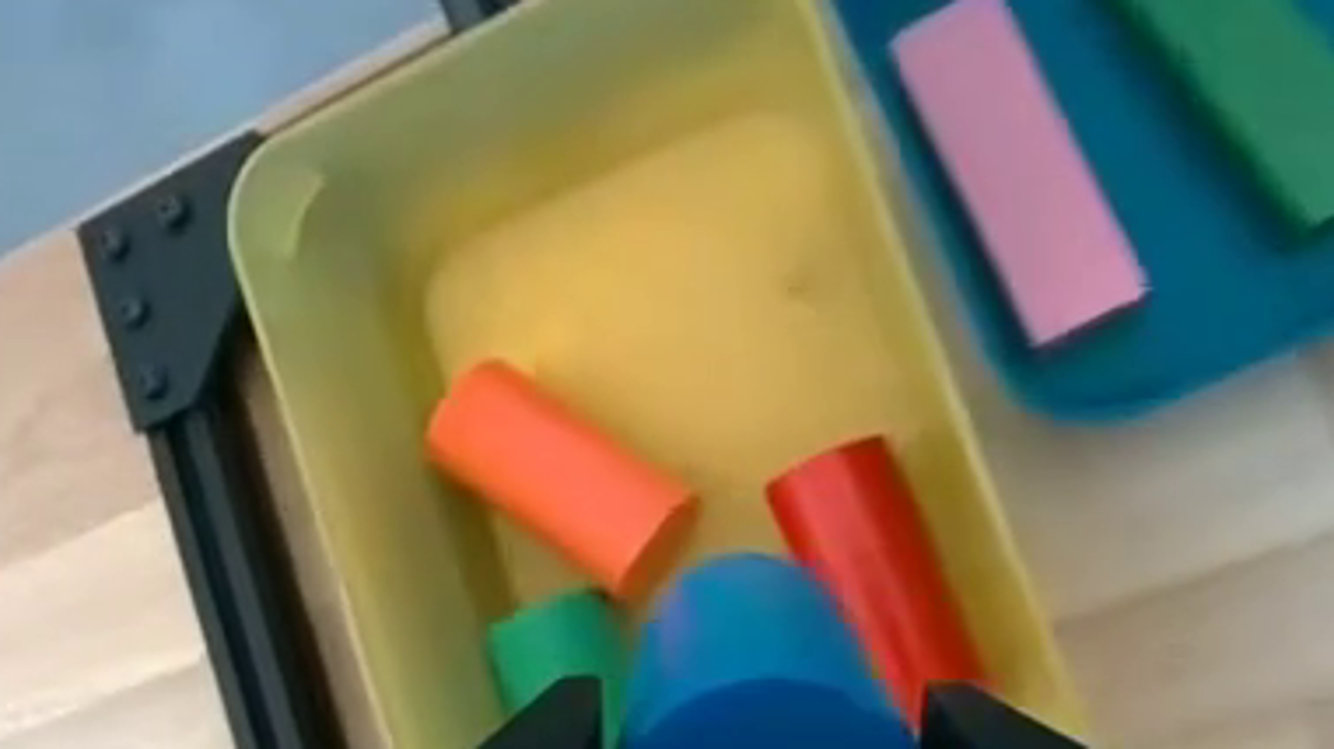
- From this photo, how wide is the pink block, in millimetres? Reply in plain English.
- Around 25 millimetres, I'd say.
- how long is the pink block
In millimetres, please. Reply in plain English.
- About 76 millimetres, I think.
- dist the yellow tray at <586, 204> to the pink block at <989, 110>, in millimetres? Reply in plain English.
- Roughly 97 millimetres in a straight line.
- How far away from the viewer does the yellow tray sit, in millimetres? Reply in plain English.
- It's 282 millimetres away.
